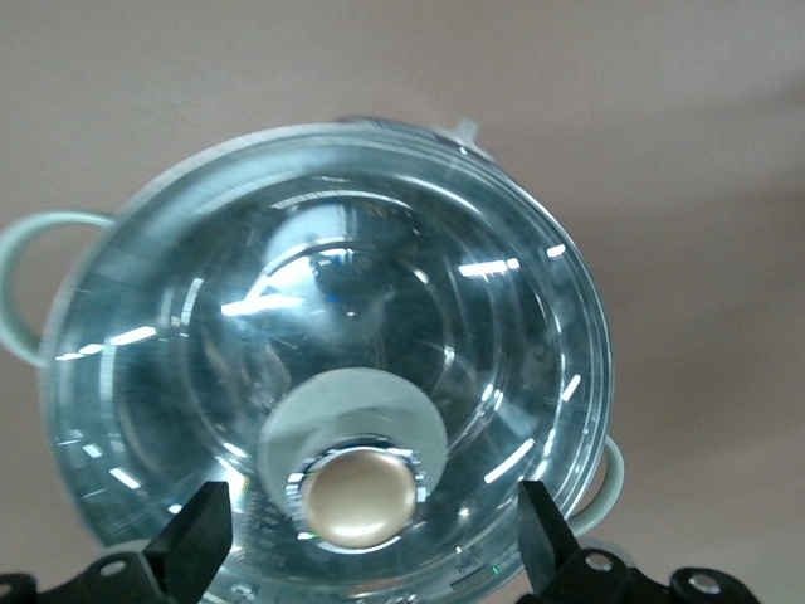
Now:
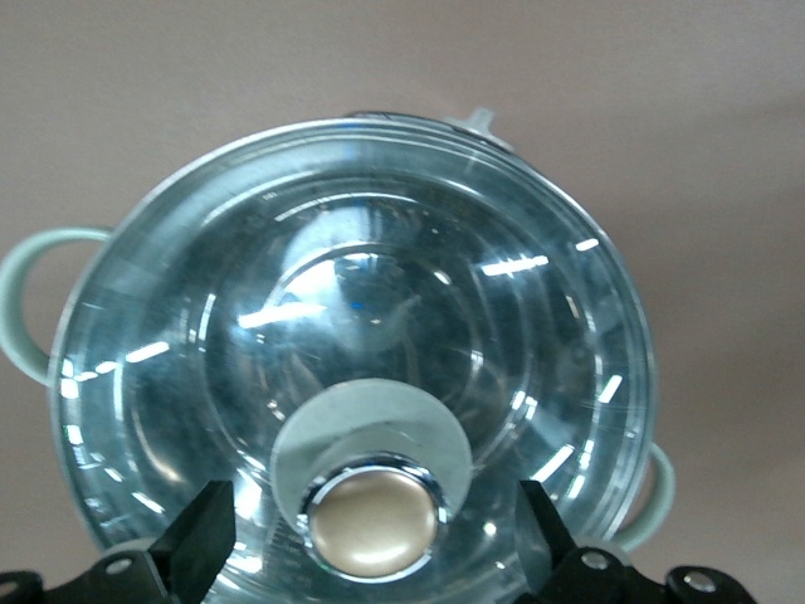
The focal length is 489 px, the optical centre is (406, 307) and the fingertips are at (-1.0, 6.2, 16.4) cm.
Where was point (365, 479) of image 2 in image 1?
[353, 458]
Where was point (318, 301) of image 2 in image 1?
[296, 293]
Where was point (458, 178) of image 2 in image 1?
[441, 183]
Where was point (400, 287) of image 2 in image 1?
[378, 283]
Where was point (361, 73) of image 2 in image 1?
[351, 75]
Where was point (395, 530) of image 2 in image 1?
[379, 505]
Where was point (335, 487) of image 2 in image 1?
[325, 465]
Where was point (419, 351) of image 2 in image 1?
[398, 345]
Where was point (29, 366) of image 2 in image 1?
[16, 345]
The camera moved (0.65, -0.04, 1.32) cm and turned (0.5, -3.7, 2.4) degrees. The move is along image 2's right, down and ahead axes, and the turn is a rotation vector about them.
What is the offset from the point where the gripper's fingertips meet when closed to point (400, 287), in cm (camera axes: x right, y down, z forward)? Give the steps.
In image 1: (378, 283)
Lens distortion: small
Corrected for the turn = (378, 283) rotated by (-0.5, 3.7, -2.4) degrees = (409, 288)
Parallax in x = 409 - 400 = 9 px, too small to triangulate
Depth by eye ≈ 25.3 cm
Right of the camera = (x - centre x) · depth / focal length = (400 - 406) · 25.3 / 489 = -0.3 cm
Down from the camera = (y - centre y) · depth / focal length = (287 - 307) · 25.3 / 489 = -1.0 cm
From the fingertips = (right, down, depth) - fingertips = (-0.3, -1.0, 25.3) - (-1.0, 6.2, 16.4) = (0.7, -7.2, 8.9) cm
Would the fingertips close on that exact spot? no
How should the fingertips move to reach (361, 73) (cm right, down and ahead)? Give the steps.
In image 1: (351, 75)
Lens distortion: small
Corrected for the turn = (351, 75) rotated by (-0.5, 3.7, -2.4) degrees = (373, 83)
Parallax in x = 373 - 361 = 12 px
Pixels from centre = 373 - 406 = -33 px
Depth = (focal length · move right - pixels from centre · move ahead) / parallax = (489 · 0.65 - (-33) · 1.32) / 12 = (317.85 - (-43.56)) / 12 = 361.41 / 12 = 30.1 cm
Right of the camera = (x - centre x) · depth / focal length = (361 - 406) · 30.1 / 489 = -2.8 cm
Down from the camera = (y - centre y) · depth / focal length = (73 - 307) · 30.1 / 489 = -14.4 cm
From the fingertips = (right, down, depth) - fingertips = (-2.8, -14.4, 30.1) - (-1.0, 6.2, 16.4) = (-1.8, -20.6, 13.7) cm
Would the fingertips close on that exact spot? no
